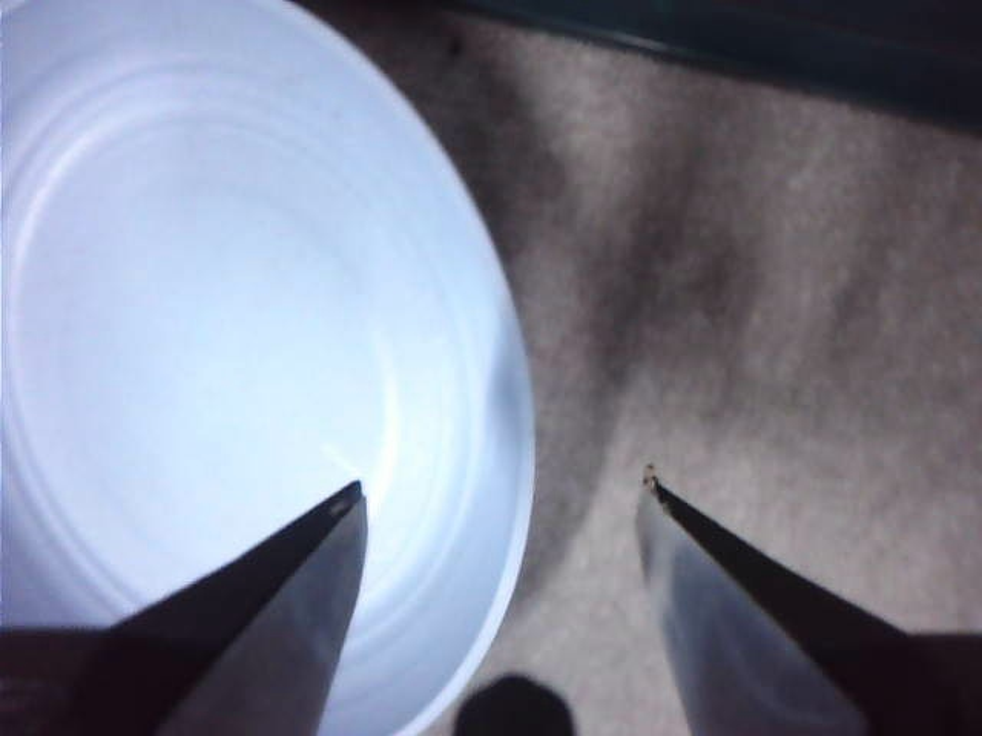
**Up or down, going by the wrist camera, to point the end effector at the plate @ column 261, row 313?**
Up.

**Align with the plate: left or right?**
Left.

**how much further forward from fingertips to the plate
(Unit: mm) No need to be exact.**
66 mm.

